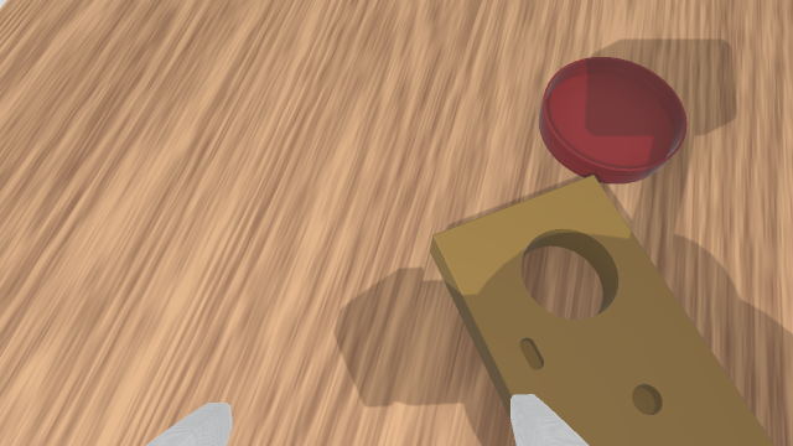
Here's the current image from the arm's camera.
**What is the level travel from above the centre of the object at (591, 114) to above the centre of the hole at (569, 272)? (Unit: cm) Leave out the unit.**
8.1

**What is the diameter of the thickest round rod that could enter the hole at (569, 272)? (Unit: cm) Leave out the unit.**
3.4

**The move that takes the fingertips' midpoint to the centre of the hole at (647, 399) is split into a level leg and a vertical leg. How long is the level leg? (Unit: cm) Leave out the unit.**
8.8

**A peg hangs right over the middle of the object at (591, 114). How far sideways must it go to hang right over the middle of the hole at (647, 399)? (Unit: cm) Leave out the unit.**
11.9

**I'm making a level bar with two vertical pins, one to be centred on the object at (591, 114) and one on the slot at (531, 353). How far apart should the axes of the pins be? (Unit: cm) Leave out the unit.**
11.4

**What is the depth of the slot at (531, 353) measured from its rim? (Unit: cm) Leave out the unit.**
0.4

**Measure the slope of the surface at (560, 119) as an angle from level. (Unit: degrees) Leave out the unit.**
0

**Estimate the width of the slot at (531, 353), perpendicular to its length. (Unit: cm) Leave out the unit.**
0.5

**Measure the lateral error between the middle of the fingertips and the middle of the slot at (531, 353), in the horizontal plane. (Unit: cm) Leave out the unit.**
5.7

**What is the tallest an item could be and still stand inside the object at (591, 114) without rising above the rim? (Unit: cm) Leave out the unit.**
0.9

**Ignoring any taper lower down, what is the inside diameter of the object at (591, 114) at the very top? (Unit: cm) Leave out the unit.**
5.8

